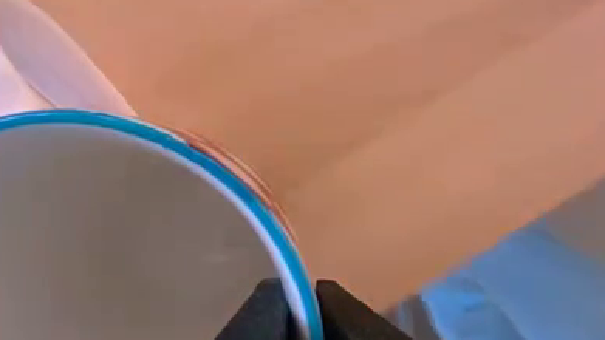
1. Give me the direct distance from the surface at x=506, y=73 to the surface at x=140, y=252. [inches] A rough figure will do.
7
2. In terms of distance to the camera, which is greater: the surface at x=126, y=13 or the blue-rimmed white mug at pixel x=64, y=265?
surface at x=126, y=13
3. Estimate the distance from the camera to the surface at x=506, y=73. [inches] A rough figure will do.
9
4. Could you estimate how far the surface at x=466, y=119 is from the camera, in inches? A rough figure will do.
9
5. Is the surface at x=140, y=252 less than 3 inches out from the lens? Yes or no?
No.
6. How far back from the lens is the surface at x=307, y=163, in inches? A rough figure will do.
8
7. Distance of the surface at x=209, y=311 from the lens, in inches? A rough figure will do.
5
